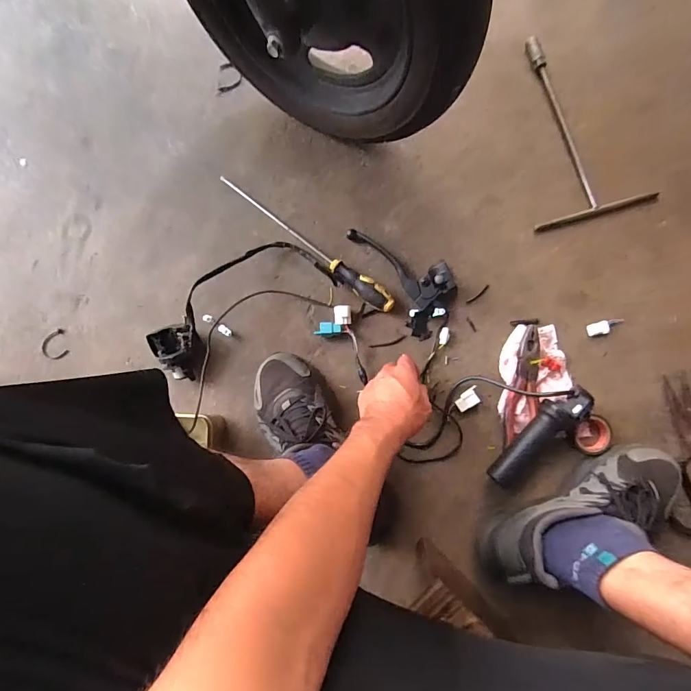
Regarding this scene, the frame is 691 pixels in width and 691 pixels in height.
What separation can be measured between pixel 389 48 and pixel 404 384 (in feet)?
1.312

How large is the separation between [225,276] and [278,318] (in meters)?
0.109

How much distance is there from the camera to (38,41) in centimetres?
71.2

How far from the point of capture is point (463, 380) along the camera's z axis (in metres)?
0.584

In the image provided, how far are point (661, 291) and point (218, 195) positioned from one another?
28.70 inches

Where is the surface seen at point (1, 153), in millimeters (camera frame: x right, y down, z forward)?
(-593, -332, 683)

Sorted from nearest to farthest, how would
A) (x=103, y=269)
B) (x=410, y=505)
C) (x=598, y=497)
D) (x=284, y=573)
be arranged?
(x=284, y=573), (x=598, y=497), (x=410, y=505), (x=103, y=269)

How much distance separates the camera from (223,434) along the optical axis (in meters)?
0.587

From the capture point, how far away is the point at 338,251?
62.2 cm

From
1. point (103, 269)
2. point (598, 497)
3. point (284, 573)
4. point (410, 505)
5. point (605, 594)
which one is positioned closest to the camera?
point (284, 573)

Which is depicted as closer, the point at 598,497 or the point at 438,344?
the point at 598,497

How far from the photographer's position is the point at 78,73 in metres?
0.695

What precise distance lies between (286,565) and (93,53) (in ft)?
2.903

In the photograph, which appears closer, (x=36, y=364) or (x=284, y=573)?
(x=284, y=573)

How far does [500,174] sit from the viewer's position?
625 millimetres

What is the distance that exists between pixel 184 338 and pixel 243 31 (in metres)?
0.426

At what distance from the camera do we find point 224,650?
201 millimetres

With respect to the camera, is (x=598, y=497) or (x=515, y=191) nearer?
(x=598, y=497)

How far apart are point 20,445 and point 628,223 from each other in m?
0.777

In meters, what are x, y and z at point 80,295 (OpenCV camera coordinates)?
(-0.427, -0.081, 0.637)

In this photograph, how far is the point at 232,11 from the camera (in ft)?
1.686

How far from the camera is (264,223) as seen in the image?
63.3cm

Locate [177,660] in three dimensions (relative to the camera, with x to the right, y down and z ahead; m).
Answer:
(-0.085, 0.159, 0.200)
